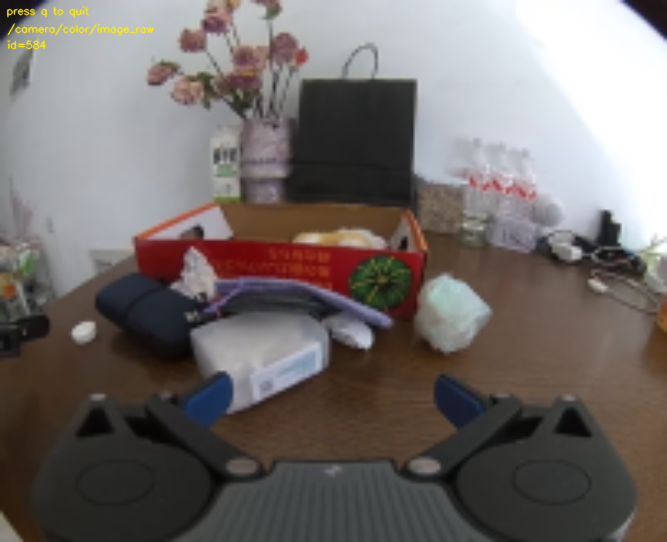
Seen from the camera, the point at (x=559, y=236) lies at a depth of sixty-four centimetres.
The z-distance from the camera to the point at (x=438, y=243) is fifty-six centimetres.
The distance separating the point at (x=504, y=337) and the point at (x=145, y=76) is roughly one hundred eighteen centimetres.
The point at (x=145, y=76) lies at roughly sixty-seven centimetres from the camera.
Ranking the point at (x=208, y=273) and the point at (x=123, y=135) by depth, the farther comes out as the point at (x=123, y=135).
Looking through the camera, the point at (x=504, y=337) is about twenty-eight centimetres away.
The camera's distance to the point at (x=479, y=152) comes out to sixty centimetres.
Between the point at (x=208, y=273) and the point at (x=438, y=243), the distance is forty-three centimetres.
